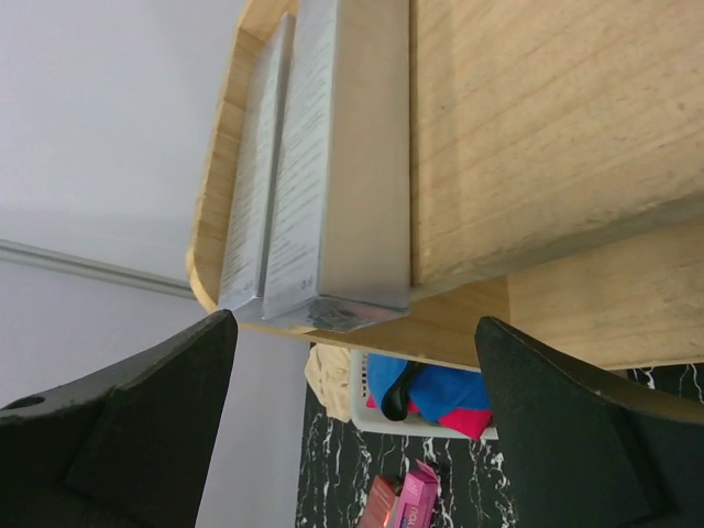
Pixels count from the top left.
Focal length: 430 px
Let me know the depth of the shelf at (516,132).
132 mm
Estimate the camera's range to pixel (542,73).
129 mm
please estimate depth for pixel (14,233)
737 mm
between pixel (580,42) and pixel (305,37) which is further from camera
Pixel (305,37)
Quick one: depth of pixel (267,58)?
241 mm
So is pixel (44,447) further from the camera than 26 mm, would you say?
Yes
